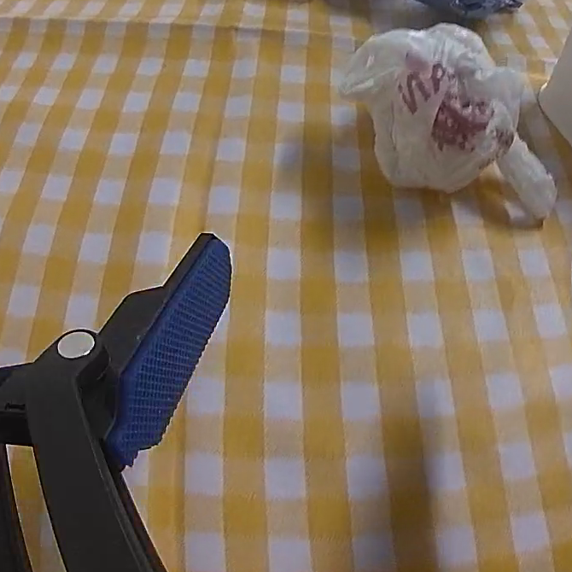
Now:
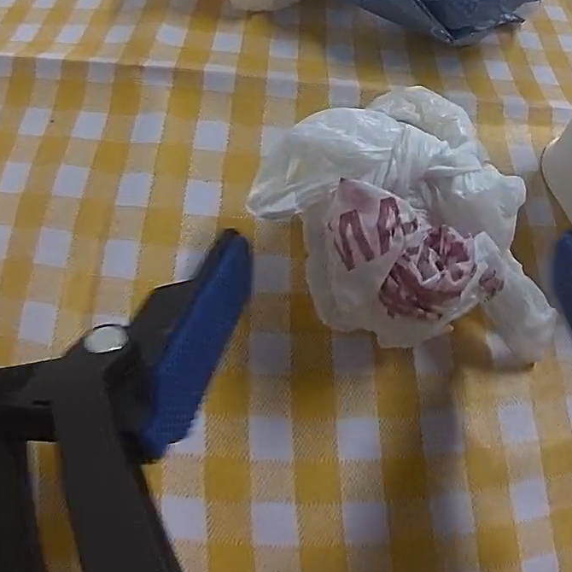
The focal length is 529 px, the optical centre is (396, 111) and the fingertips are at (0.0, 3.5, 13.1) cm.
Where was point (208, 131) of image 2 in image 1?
[290, 71]
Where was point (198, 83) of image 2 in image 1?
[280, 39]
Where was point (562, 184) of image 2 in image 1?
[553, 108]
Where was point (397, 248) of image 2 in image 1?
[444, 90]
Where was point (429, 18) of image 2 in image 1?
out of view
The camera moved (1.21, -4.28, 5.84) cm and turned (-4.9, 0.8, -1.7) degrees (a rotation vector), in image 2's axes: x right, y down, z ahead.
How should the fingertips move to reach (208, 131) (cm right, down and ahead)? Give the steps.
In image 1: (290, 71)
Lens distortion: small
Corrected for the turn = (290, 71) rotated by (4.9, -0.8, 1.7) degrees = (283, 22)
Disparity in y = 22 - 131 = -109 px
Pixels from centre = 22 - 111 = -89 px
Depth = (focal length * move down - pixels from centre * move ahead) / disparity = (529 * (-4.28) - (-89) * 5.84) / (-109) = (-2264.12 - (-519.76)) / (-109) = -1744.36 / (-109) = 16.0 cm
Right of the camera ≈ -5.9 cm
Down from the camera ≈ 0.6 cm
Offset = (right, down, depth) - fingertips = (-5.9, 0.6, 16.0) - (0.0, 3.5, 13.1) = (-5.9, -2.9, 2.9) cm
Would closing now pinch that exact spot? no
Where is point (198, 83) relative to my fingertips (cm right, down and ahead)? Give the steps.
In image 1: (280, 39)
Lens distortion: small
Corrected for the turn = (280, 39) rotated by (4.9, -0.8, 1.7) degrees = (273, -12)
Disparity in y = -12 - 83 = -95 px
Pixels from centre = -12 - 111 = -123 px
Depth = (focal length * move down - pixels from centre * move ahead) / disparity = (529 * (-4.28) - (-123) * 5.84) / (-95) = (-2264.12 - (-718.32)) / (-95) = -1545.8 / (-95) = 16.3 cm
Right of the camera ≈ -6.4 cm
Down from the camera ≈ -0.9 cm
Offset = (right, down, depth) - fingertips = (-6.4, -0.9, 16.3) - (0.0, 3.5, 13.1) = (-6.4, -4.4, 3.2) cm
Would closing now pinch that exact spot? no
